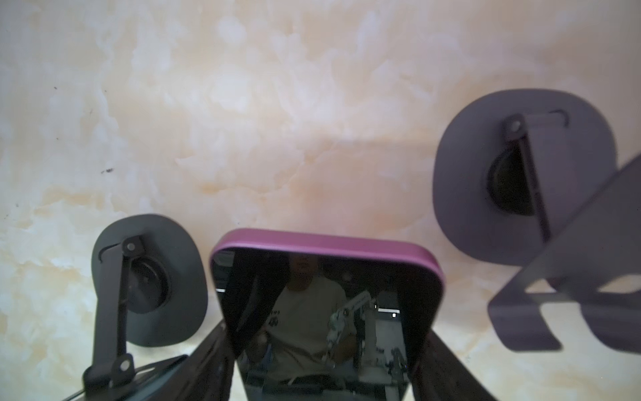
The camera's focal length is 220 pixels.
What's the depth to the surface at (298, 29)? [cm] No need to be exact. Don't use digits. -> Twelve centimetres
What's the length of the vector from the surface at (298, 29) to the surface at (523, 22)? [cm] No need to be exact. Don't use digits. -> Eleven centimetres
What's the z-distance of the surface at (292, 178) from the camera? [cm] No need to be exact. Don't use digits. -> Thirteen centimetres
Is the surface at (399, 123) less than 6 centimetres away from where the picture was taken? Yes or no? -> No
